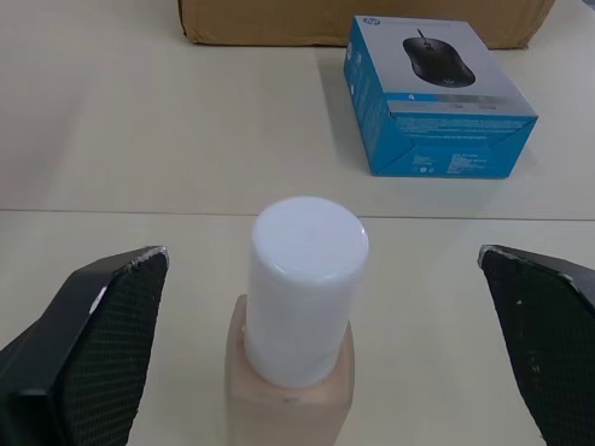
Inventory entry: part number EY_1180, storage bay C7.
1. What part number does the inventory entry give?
EY_1180
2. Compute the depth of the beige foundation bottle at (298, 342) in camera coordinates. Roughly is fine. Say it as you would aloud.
Eleven centimetres
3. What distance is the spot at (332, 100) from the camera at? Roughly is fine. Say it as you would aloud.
Thirty-three centimetres
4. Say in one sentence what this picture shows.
A beige bottle with a white cap stands between two black gripper fingers on a pale surface, with a blue and white HP mouse box and a brown box behind it.
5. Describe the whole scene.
A beige container with a tall white cap stands on a cream-coloured surface, with a dark gripper finger on either side of it. Behind it to the right is a blue and white HP box with a black computer mouse pictured on top. Part of a brown cardboard box shows at the top edge, and a thin line or seam runs across the surface.
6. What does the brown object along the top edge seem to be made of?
It seems to be made of cardboard.
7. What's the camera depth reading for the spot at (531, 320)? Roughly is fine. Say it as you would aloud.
Eight centimetres
